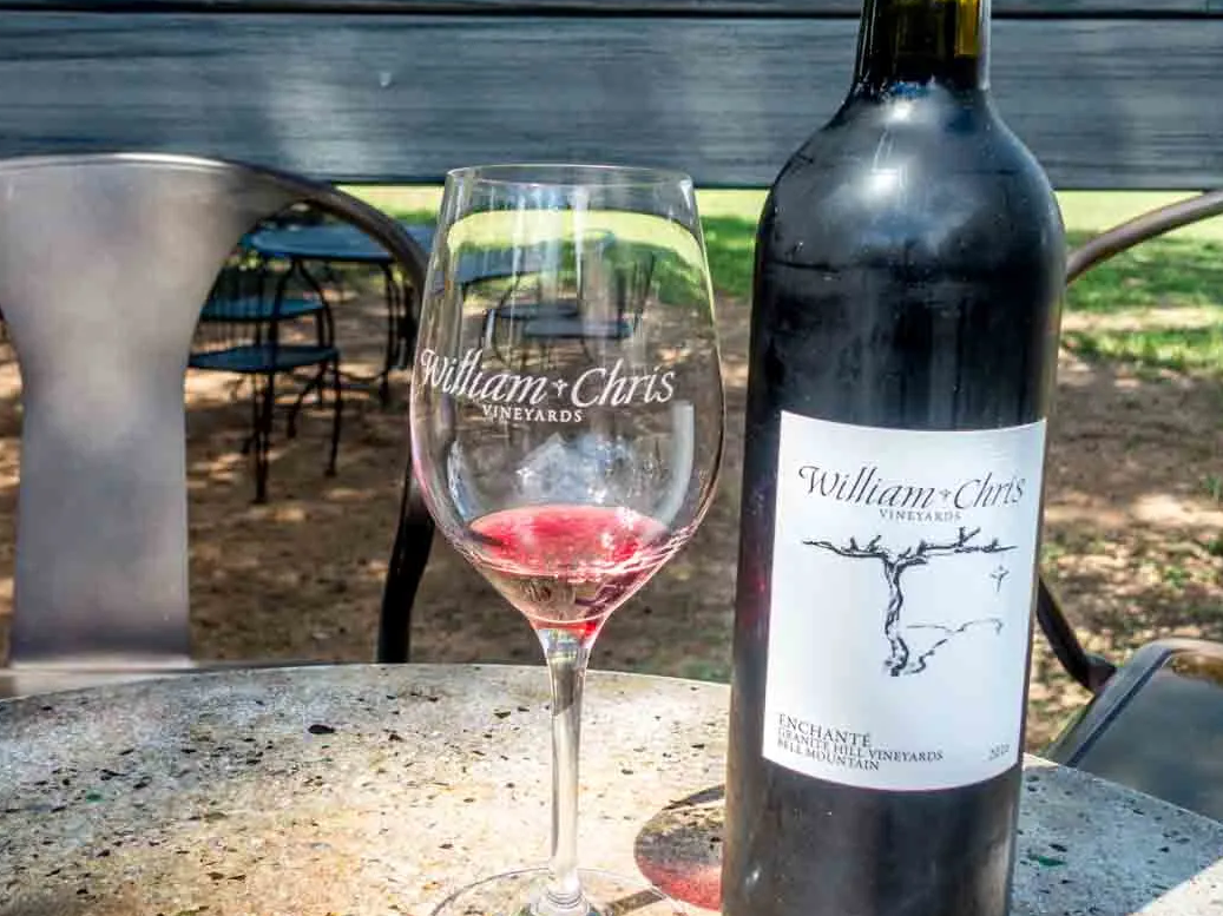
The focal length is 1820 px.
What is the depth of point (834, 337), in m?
0.432
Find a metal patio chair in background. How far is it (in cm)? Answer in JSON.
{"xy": [81, 424], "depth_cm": 98.2}
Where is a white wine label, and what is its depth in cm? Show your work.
Pixel: (900, 603)
Edges: (881, 786), (920, 434)
Span in pixels = √((920 − 881)² + (786 − 434)²) = 354 px
Physical span ≈ 8.3 cm
Distance = focal length × physical span / span in pixels = 1820 × 8.3 / 354 = 42.7 cm
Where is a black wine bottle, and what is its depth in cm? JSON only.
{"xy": [898, 470], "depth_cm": 42.2}
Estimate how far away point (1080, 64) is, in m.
1.077
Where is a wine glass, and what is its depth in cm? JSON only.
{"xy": [565, 520], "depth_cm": 47.6}
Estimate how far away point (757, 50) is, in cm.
107.3
